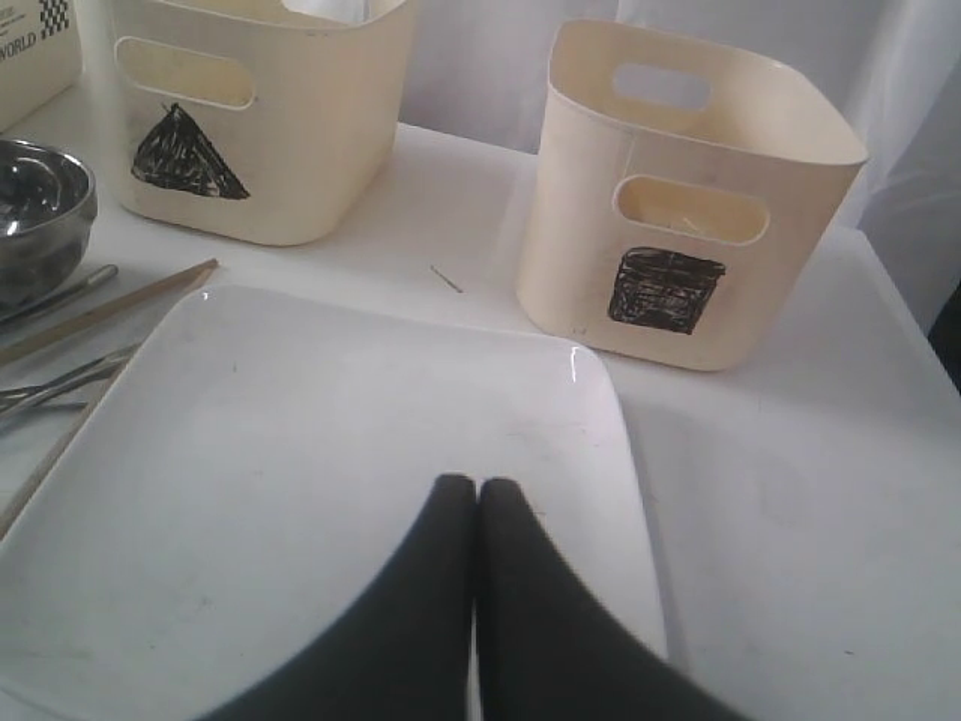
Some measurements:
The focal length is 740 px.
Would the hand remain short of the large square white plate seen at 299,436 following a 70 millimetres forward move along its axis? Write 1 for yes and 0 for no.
1
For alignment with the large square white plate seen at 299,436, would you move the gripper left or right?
Left.
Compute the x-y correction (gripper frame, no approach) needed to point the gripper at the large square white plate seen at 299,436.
68 millimetres to the left, 69 millimetres down.
